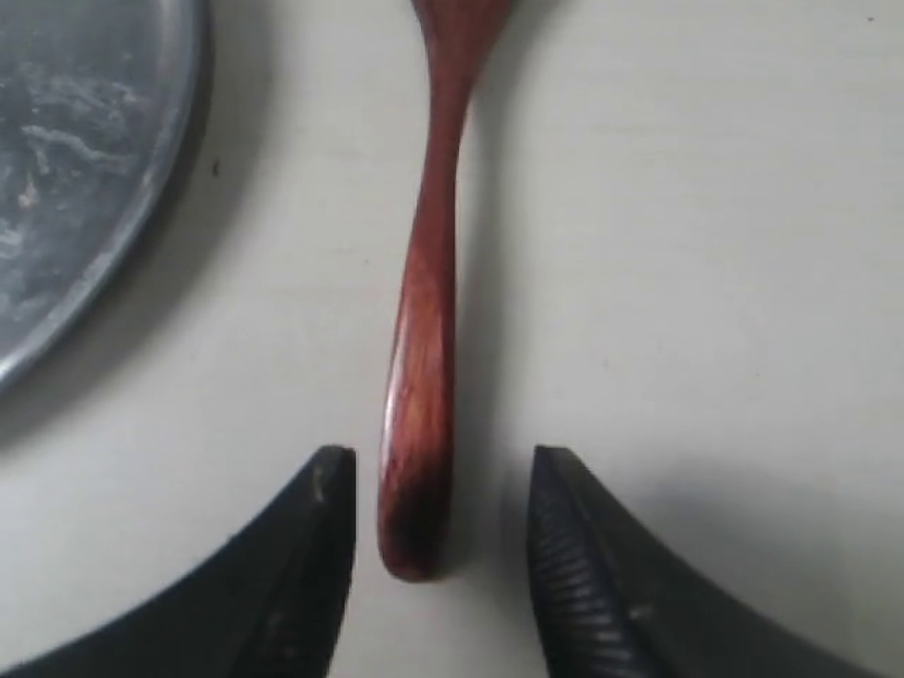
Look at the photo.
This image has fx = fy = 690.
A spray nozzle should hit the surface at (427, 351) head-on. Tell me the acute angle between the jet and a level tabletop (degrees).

89 degrees

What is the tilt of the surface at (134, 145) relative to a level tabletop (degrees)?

16 degrees

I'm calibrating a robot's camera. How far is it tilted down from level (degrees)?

77 degrees

